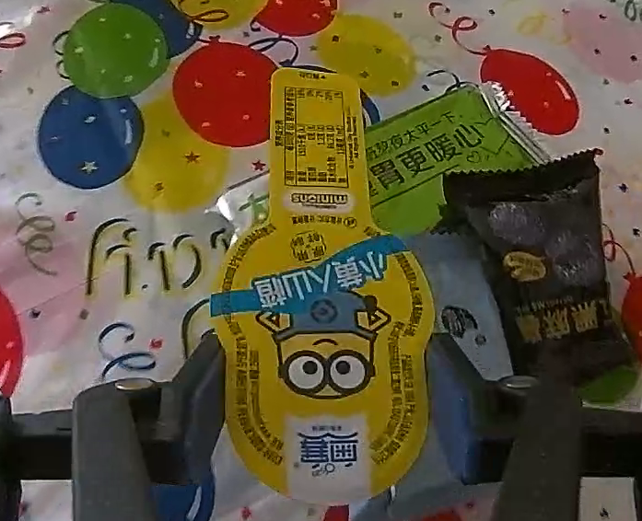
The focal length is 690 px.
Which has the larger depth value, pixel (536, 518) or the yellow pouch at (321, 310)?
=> the yellow pouch at (321, 310)
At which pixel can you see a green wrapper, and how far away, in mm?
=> (446, 149), 228 mm
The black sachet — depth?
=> roughly 197 mm
